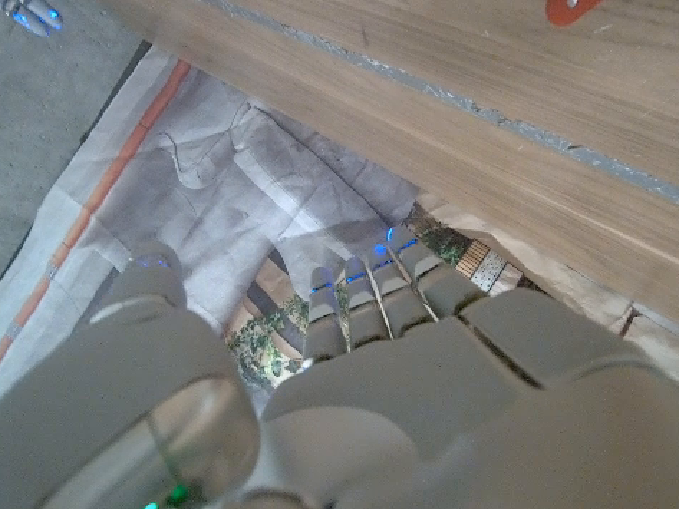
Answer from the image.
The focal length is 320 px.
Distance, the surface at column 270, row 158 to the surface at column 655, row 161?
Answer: 57.6 centimetres
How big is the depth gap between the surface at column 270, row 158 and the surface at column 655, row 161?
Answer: 44.3 centimetres
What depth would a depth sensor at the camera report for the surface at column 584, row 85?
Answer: 19.3 centimetres
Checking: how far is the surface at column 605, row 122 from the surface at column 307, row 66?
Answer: 32.6 centimetres
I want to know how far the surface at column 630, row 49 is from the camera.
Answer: 16.0 centimetres
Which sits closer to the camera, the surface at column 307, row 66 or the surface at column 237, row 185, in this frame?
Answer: The surface at column 307, row 66
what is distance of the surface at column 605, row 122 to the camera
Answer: 20.6 centimetres
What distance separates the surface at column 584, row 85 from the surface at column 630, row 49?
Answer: 3.3 centimetres
